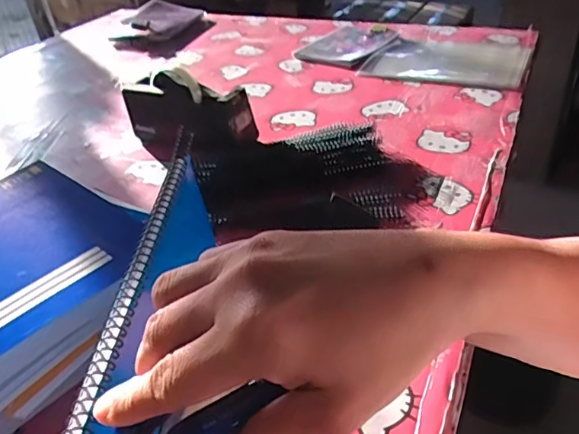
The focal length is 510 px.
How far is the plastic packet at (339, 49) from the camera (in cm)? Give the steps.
Opposite edges: (293, 55), (397, 34)
True size ≈ 24.4 cm
Size in the image = sqrt((397 - 293)^2 + (55 - 34)^2) = 106 px
Distance = focal length * true size / size in the image = 510 * 24.4 / 106 = 117.4 cm
